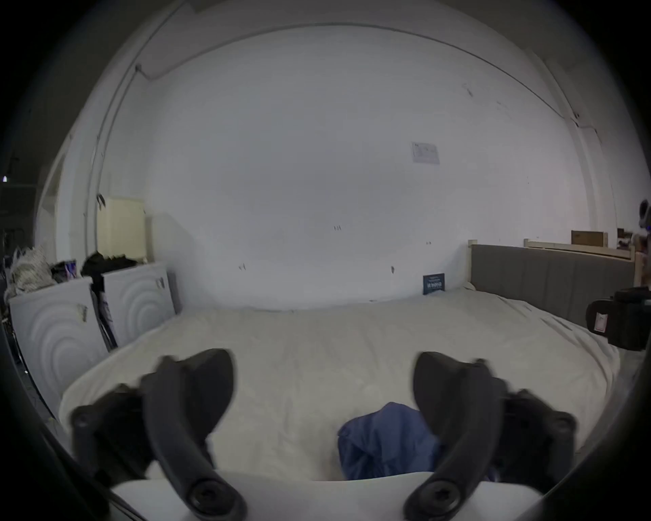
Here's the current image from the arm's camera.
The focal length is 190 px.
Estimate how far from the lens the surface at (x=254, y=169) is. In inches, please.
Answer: Estimated at 44.4 inches.
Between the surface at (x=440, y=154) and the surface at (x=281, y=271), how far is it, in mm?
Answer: About 1392 millimeters.
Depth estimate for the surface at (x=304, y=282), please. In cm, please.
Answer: Around 120.3 centimeters.
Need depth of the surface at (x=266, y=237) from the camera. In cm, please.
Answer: Its depth is about 117.9 centimeters.
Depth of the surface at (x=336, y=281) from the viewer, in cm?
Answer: About 120.1 centimeters from the camera.
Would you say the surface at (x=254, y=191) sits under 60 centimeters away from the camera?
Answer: nope
